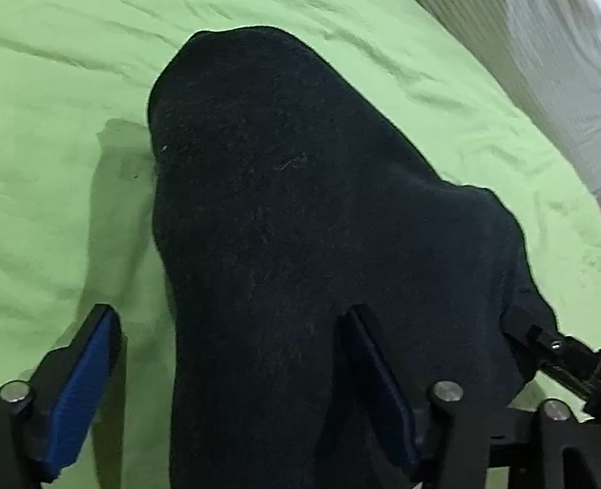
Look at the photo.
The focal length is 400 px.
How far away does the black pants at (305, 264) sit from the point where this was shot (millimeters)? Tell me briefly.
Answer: The black pants at (305, 264) sits about 110 millimeters away.
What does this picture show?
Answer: A piece of black cloth lies on a light green sheet, with dark robot gripper parts, some with blue pads, along the bottom and right side.
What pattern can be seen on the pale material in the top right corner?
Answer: It has fine, thin stripes.
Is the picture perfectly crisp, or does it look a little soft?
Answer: It looks a little soft, with fine detail slightly smeared.
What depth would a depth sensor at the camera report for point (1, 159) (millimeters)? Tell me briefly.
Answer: Close to 114 millimeters.
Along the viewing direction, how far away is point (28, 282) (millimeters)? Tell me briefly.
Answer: The depth is 108 millimeters.
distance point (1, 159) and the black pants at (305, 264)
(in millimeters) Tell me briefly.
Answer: It's about 114 millimeters.
